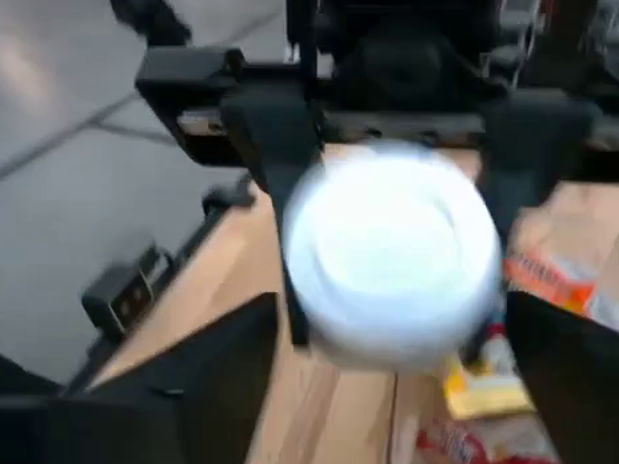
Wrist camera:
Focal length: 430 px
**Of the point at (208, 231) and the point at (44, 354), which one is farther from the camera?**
the point at (44, 354)

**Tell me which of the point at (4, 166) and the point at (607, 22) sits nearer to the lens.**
the point at (607, 22)

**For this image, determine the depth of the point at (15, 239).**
1.7 metres

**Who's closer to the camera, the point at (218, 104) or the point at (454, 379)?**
the point at (218, 104)

